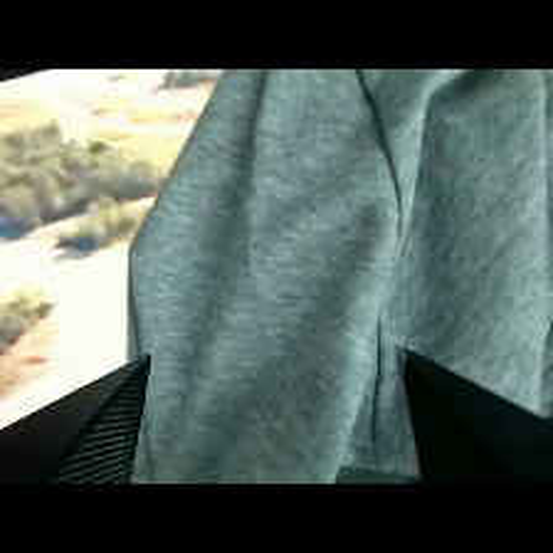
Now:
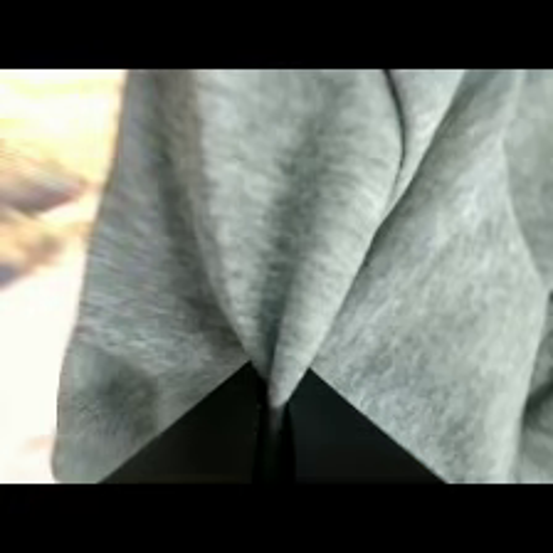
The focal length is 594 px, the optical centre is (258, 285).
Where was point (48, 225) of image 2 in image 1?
[120, 213]
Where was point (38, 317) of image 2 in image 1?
[106, 286]
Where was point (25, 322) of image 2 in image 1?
[96, 289]
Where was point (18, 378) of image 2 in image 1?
[86, 336]
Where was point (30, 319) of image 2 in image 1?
[100, 287]
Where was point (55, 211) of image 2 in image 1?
[127, 202]
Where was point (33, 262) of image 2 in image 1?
[107, 242]
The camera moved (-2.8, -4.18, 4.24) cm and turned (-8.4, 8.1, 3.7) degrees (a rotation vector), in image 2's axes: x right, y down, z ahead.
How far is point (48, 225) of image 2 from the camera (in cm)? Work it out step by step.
Match in image 1: (120, 213)
Lens distortion: small
With the camera's turn undone = (120, 213) rotated by (8.4, -8.1, -3.7) degrees = (15, 130)
Shift in y = 130 - 225 = -95 px
Pixels from centre = 130 - 285 = -155 px
Depth = (focal length · move down - pixels from centre · move ahead) / shift = (594 · (-4.18) - (-155) · 4.24) / (-95) = (-2482.92 - (-657.2)) / (-95) = -1825.72 / (-95) = 19.2 cm
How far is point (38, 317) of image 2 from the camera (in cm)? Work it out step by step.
Match in image 1: (106, 286)
Lens distortion: small
With the camera's turn undone = (106, 286) rotated by (8.4, -8.1, -3.7) degrees = (8, 209)
Shift in y = 209 - 317 = -108 px
Pixels from centre = 209 - 285 = -76 px
Depth = (focal length · move down - pixels from centre · move ahead) / shift = (594 · (-4.18) - (-76) · 4.24) / (-108) = (-2482.92 - (-322.24)) / (-108) = -2160.68 / (-108) = 20.0 cm
